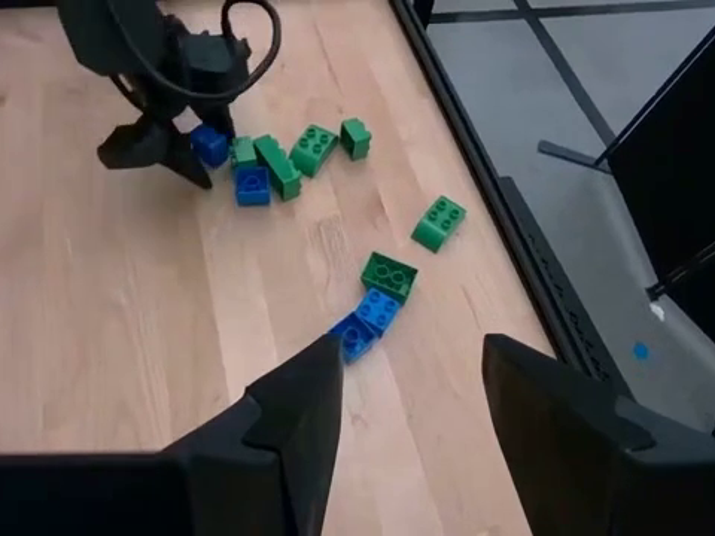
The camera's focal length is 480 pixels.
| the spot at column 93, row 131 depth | 51.9 centimeters |
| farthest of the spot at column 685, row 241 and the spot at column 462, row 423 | the spot at column 685, row 241 |
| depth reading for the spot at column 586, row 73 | 202.0 centimeters |
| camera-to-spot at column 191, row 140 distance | 49.5 centimeters |
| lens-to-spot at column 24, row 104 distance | 52.6 centimeters |
